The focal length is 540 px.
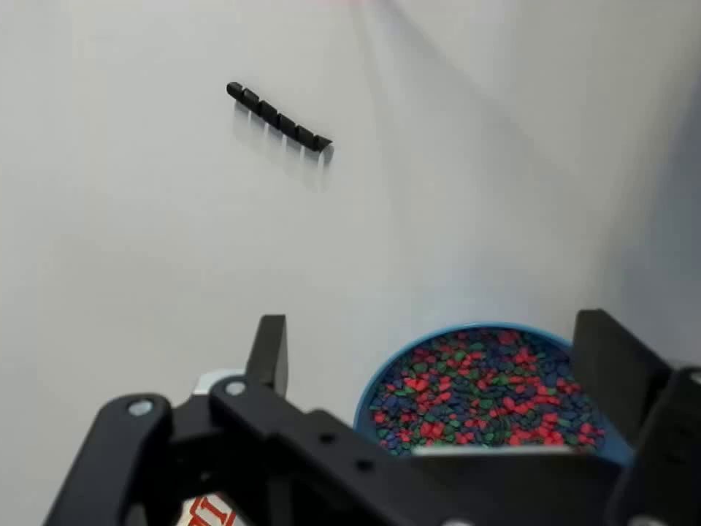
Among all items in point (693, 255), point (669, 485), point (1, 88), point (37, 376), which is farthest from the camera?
point (37, 376)

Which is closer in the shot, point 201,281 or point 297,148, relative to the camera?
point 297,148

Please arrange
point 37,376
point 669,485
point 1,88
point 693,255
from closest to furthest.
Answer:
point 669,485
point 693,255
point 1,88
point 37,376

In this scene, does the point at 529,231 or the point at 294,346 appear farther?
the point at 294,346

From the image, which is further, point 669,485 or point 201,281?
point 201,281

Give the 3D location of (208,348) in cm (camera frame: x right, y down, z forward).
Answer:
(-11.5, 7.0, 43.0)

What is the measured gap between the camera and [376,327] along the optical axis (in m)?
0.405

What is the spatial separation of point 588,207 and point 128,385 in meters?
0.386

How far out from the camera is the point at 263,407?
0.106 metres

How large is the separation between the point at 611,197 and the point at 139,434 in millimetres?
340

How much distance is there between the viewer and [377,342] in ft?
1.340

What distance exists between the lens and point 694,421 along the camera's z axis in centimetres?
9.6

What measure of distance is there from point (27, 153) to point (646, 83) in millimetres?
433

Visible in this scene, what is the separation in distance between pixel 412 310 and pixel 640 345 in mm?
263

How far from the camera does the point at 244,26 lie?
35.3 cm

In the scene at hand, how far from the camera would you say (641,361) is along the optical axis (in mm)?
130

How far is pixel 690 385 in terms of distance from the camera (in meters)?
0.116

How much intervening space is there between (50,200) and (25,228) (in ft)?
0.116

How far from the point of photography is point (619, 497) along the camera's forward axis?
0.076m

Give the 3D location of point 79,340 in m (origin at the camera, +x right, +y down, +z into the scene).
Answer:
(-0.228, 0.065, 0.445)

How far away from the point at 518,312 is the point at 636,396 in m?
0.260

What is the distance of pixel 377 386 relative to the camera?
1.171 feet

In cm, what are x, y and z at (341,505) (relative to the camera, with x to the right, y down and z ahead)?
(-0.1, 3.7, 8.1)
